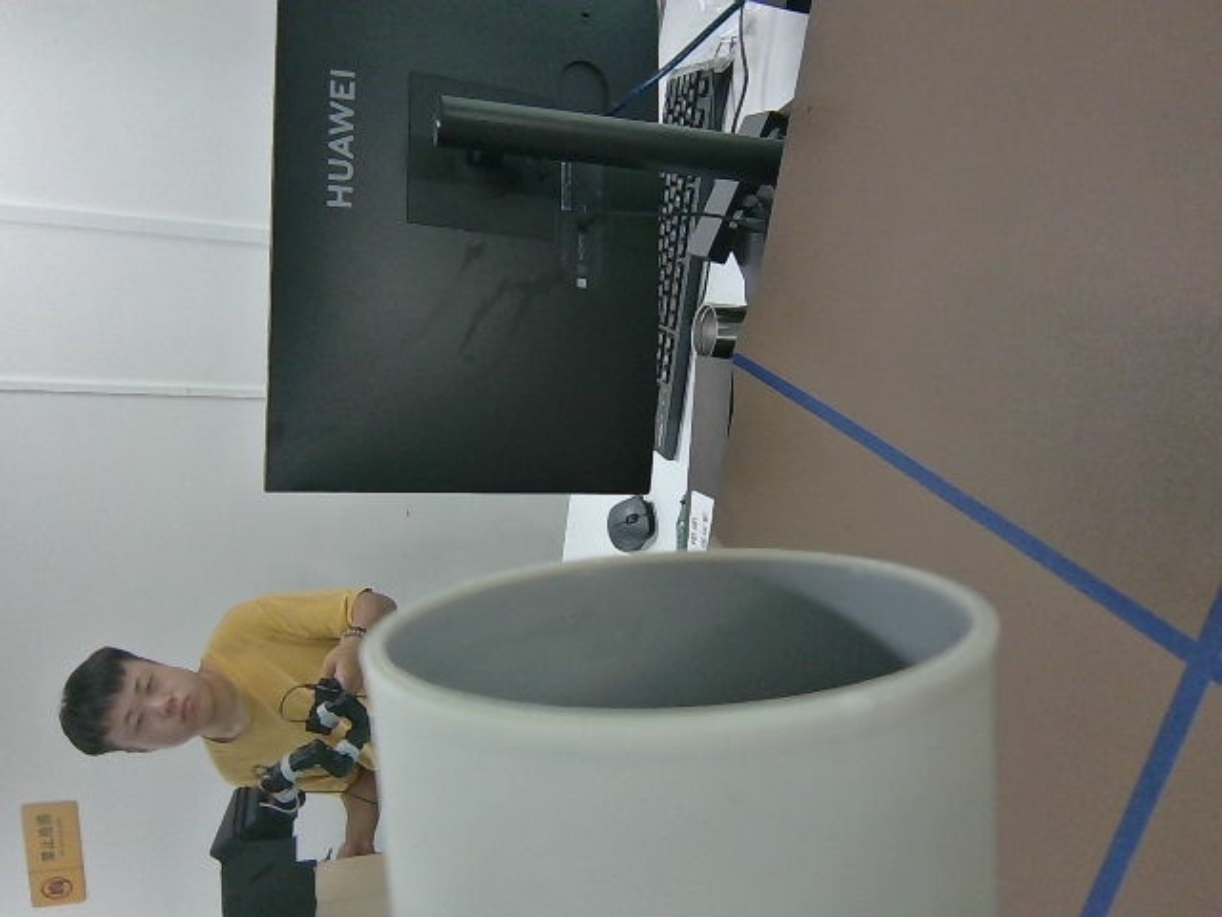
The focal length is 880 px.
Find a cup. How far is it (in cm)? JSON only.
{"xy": [718, 734], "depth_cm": 10.1}
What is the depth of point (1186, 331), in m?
0.341
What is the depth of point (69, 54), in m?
2.012
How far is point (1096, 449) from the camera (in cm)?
37.9
